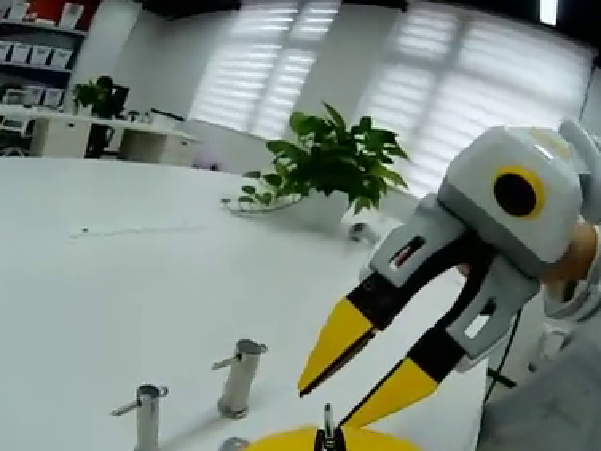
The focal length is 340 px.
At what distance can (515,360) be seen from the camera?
1905mm

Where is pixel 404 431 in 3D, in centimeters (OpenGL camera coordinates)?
(9.9, -19.5, -26.9)

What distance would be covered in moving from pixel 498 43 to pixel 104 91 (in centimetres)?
354.1

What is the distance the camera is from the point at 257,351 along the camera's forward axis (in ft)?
0.74

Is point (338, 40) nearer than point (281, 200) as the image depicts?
No

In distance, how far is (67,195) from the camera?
568 millimetres

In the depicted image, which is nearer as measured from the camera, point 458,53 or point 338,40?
point 458,53

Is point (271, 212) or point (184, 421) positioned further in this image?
point (271, 212)

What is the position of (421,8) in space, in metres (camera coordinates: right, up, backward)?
(1.047, 2.072, -2.526)

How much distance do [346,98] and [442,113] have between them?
878 millimetres

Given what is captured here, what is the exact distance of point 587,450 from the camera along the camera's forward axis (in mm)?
157

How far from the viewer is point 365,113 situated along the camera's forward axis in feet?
9.16

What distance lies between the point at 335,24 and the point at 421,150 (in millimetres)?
1676

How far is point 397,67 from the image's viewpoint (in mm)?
2645

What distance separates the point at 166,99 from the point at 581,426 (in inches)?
206.13

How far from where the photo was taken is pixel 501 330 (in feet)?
0.47

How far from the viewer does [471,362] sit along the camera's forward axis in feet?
0.46

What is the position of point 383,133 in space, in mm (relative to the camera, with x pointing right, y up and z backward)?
(227, 266, -911)

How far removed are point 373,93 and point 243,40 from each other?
6.705 ft

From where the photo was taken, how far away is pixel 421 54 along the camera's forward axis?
8.297 ft

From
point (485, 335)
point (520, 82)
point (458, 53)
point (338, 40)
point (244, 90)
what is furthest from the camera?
point (244, 90)

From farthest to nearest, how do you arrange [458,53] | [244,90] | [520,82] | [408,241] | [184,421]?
[244,90] > [458,53] > [520,82] > [184,421] > [408,241]

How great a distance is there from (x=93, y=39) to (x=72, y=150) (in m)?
2.90
